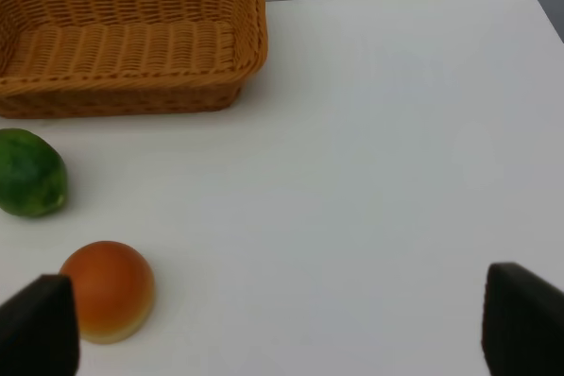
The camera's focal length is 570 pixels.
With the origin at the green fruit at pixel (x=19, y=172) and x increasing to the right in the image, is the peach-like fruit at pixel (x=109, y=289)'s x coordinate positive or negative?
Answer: positive
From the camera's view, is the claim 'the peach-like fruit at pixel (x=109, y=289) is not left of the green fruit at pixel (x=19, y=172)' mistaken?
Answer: no
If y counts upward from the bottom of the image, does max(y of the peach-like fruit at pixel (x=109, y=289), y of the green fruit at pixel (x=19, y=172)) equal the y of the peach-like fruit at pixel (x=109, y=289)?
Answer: no
